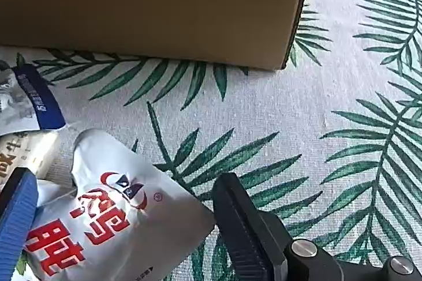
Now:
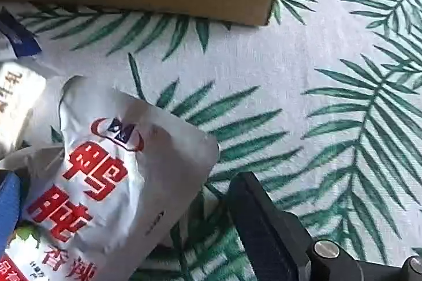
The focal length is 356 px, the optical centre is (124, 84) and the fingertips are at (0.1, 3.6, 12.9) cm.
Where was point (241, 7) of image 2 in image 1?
[259, 52]
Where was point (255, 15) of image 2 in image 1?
[273, 60]
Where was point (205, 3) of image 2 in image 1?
[223, 48]
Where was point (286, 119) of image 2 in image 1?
[305, 165]
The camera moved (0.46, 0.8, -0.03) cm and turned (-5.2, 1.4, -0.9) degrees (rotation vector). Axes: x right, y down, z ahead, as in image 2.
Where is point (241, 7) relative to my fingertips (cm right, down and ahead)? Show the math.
In image 1: (259, 52)
Lens distortion: too large to triangulate
Depth ≈ 16.3 cm
Right of the camera ≈ 5.7 cm
Down from the camera ≈ -3.7 cm
From the fingertips = (right, down, depth) - fingertips = (5.7, -3.7, 16.3) - (0.1, 3.6, 12.9) = (5.6, -7.3, 3.4) cm
Would closing now pinch that exact spot? no
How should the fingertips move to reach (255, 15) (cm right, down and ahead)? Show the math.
In image 1: (273, 60)
Lens distortion: too large to triangulate
Depth ≈ 16.4 cm
Right of the camera ≈ 6.4 cm
Down from the camera ≈ -3.4 cm
From the fingertips = (right, down, depth) - fingertips = (6.4, -3.4, 16.4) - (0.1, 3.6, 12.9) = (6.3, -7.0, 3.5) cm
Would closing now pinch that exact spot? no
